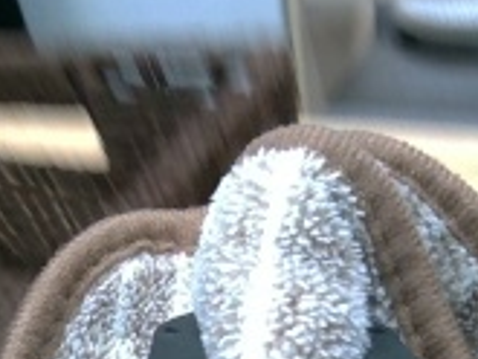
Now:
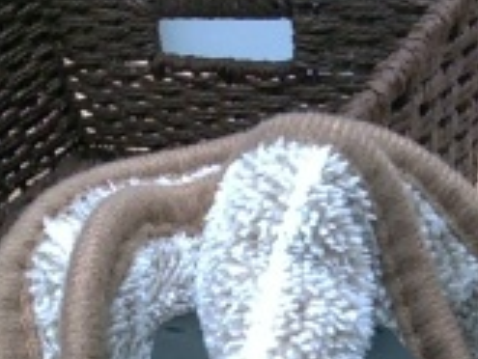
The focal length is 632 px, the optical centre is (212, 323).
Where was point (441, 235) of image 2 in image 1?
moved
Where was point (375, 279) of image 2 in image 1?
moved
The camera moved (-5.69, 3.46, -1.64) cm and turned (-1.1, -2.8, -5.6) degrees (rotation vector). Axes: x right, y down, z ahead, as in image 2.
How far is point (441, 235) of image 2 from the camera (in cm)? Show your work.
Match in image 1: it moved, so can't triangulate
Depth ≈ 11.9 cm
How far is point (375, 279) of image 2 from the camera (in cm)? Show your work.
Match in image 1: it moved, so can't triangulate
Depth ≈ 10.3 cm
